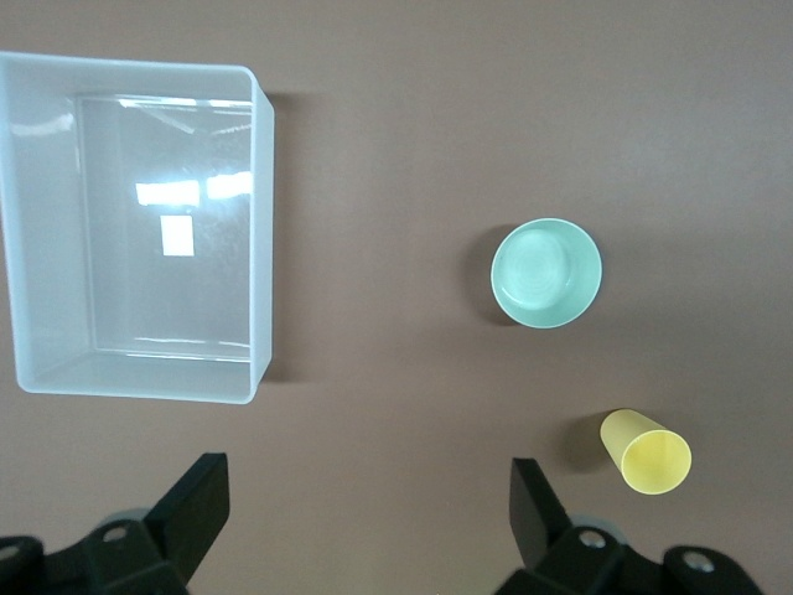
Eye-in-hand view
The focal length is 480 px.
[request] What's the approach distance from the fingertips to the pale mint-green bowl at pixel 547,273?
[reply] Approximately 0.406 m.
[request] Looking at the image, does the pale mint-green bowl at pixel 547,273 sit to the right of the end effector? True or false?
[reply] True.
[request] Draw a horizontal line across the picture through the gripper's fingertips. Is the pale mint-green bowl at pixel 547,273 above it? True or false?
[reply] True.
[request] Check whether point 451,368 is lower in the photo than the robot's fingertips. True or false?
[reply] False.
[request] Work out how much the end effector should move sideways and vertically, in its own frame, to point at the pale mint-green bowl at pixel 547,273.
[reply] 0.181 m to the right, then 0.062 m up.
